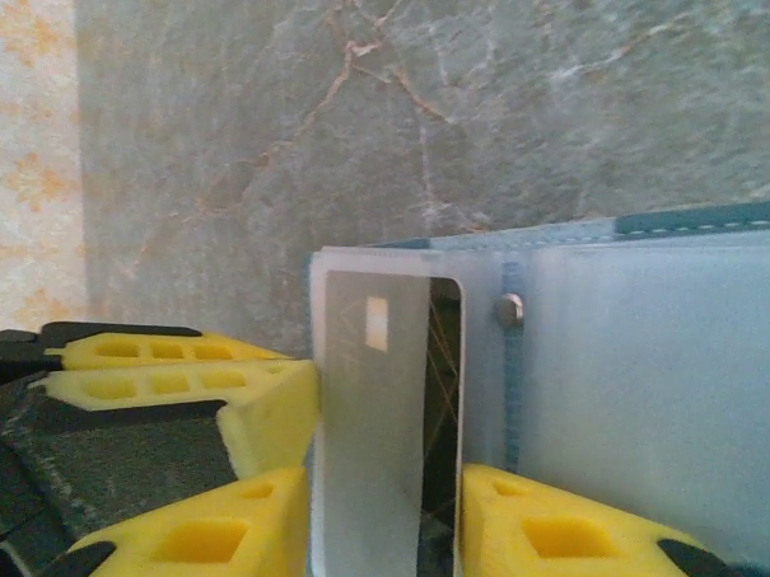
### If x runs from the photo's left edge rightward, is the black card at pixel 377,432's x minus the pale stud's x negative?
yes

### To push the card holder at pixel 631,381 off the nearer of the photo's left and right edges, which side of it do I poke, right or left?
left

### Suppose two grippers wait at opposite side edges of the image. Which one, left or right, has the longer reach to the card holder at pixel 631,381?
left

### If the black card at pixel 377,432 drifted to the right in the image, would it gain clearance from the pale stud?
no

